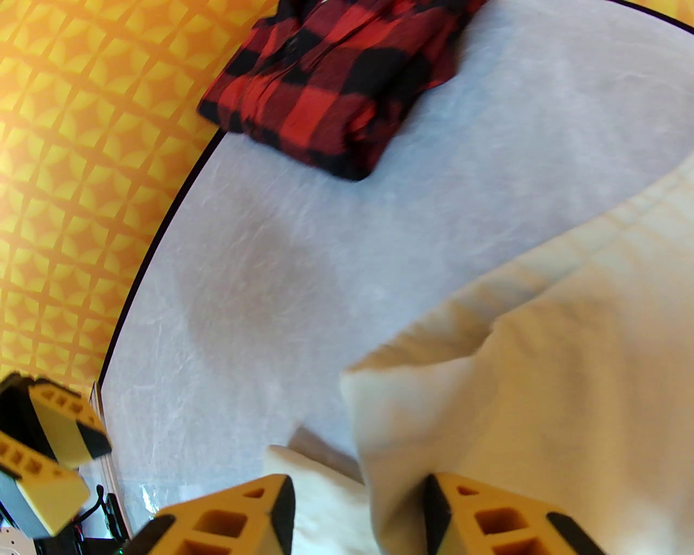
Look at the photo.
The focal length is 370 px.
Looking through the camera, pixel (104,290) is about 0.444m away.
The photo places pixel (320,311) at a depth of 0.203m.
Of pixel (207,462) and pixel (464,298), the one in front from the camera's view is pixel (464,298).
